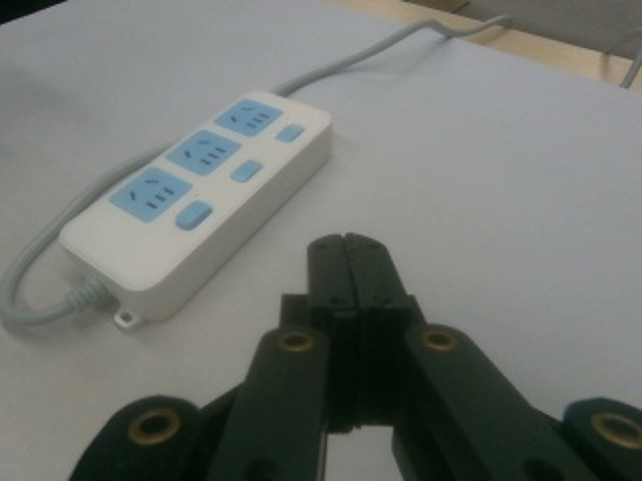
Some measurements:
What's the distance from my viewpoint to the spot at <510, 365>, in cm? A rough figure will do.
Somewhere near 20 centimetres.
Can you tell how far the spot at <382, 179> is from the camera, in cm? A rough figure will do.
Around 28 centimetres.
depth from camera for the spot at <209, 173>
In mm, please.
That's 243 millimetres.
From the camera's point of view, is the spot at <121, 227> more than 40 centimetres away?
No.
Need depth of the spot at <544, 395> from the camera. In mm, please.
It's 192 millimetres away.
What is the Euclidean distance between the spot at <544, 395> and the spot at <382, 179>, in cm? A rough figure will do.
About 15 centimetres apart.
